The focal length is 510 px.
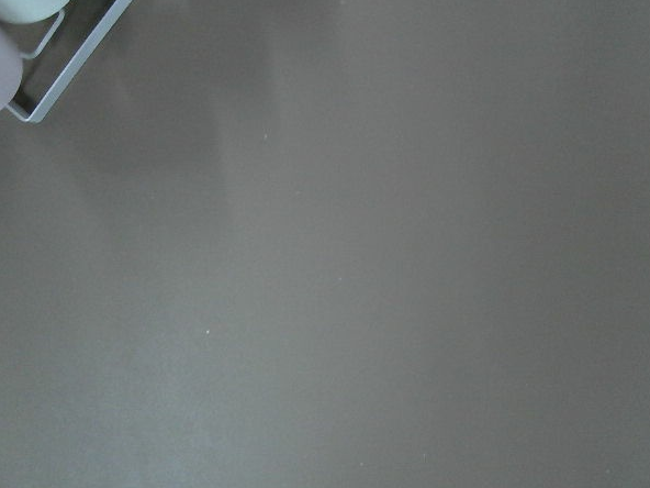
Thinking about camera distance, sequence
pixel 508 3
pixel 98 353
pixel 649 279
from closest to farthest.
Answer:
pixel 508 3 → pixel 649 279 → pixel 98 353

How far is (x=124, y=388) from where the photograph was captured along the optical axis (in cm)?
43.5

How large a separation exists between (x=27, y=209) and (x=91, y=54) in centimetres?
13.4

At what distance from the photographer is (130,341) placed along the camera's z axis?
42.5 cm

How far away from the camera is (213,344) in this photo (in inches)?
16.47

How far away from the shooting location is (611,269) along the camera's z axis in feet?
1.225

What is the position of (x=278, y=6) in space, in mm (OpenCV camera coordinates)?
(-33, -169, 363)

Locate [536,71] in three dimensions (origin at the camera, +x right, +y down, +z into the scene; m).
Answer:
(0.148, -0.120, 0.354)

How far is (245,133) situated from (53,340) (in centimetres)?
24.0

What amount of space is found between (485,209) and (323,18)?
0.181 metres

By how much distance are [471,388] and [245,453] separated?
19.8cm

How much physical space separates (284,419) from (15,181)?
0.949ft

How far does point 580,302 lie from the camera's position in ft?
1.249

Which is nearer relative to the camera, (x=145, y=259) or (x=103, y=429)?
(x=145, y=259)

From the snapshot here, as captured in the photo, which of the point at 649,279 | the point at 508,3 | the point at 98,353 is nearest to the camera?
the point at 508,3

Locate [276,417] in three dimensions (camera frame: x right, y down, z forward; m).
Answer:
(-0.041, 0.144, 0.426)

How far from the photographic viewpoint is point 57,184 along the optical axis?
0.404m

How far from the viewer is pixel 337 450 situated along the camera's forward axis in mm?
426

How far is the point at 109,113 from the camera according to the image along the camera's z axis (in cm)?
39.0

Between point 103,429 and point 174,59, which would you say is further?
point 103,429

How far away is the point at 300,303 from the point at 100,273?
6.49 inches

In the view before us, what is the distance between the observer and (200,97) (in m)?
0.381

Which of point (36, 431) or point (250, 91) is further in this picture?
point (36, 431)
